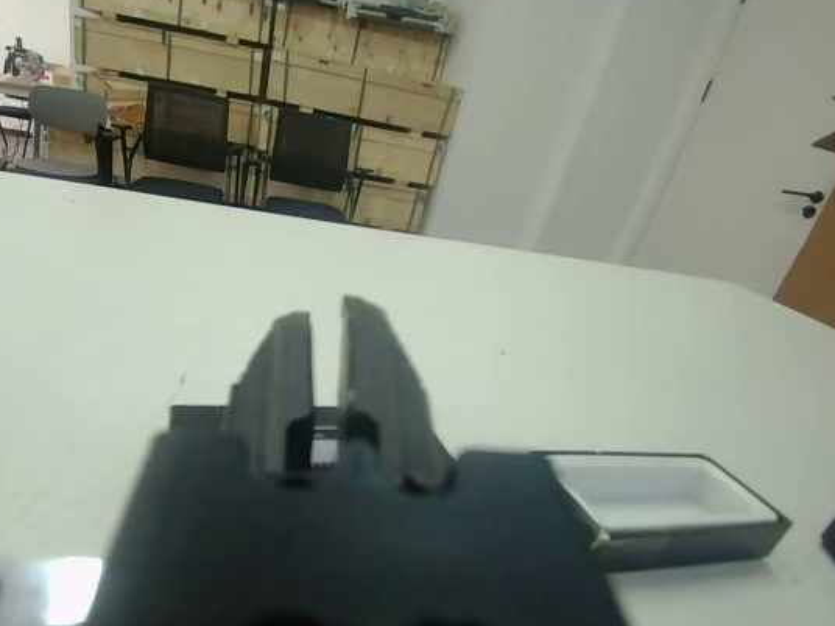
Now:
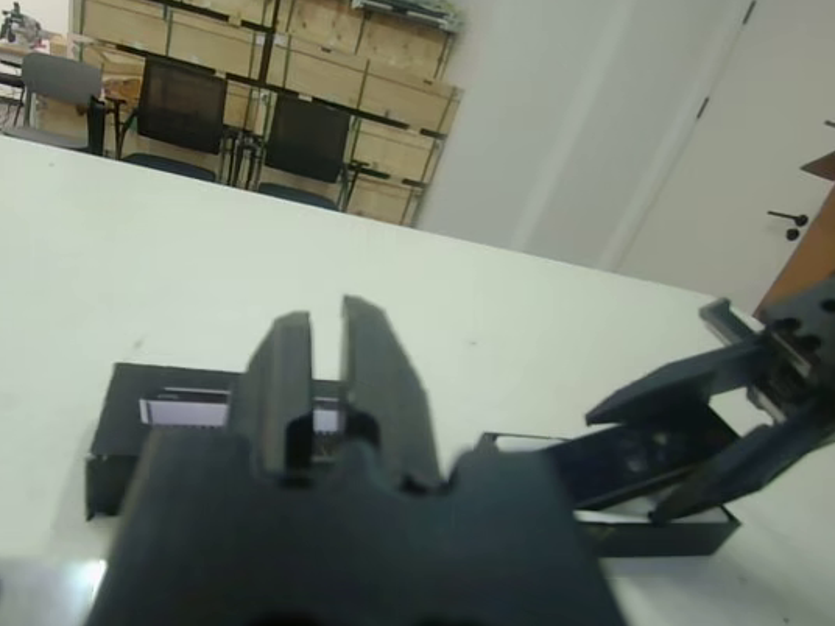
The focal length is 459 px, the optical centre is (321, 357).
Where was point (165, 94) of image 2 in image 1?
[169, 116]
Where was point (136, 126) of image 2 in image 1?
[142, 150]
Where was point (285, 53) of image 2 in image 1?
[284, 68]
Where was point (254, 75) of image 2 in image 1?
[255, 92]
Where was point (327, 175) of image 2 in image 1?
[333, 184]
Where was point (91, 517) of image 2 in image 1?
hidden
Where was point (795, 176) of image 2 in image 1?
[806, 153]
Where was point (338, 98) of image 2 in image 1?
[339, 108]
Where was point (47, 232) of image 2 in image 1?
[73, 268]
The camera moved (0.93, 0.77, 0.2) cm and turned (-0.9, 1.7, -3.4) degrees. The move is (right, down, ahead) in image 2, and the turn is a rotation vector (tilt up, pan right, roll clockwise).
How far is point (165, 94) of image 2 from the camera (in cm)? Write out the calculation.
In image 1: (169, 116)
Lens distortion: small
Corrected for the turn = (169, 116) rotated by (0.9, -1.7, 3.4) degrees = (167, 95)
Parallax in x = 167 − 165 = 2 px, too small to triangulate
Estimated depth ≈ 205.6 cm
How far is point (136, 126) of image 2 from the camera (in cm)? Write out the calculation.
In image 1: (142, 150)
Lens distortion: small
Corrected for the turn = (142, 150) rotated by (0.9, -1.7, 3.4) degrees = (138, 128)
Parallax in x = 138 − 136 = 2 px, too small to triangulate
Estimated depth ≈ 207.0 cm
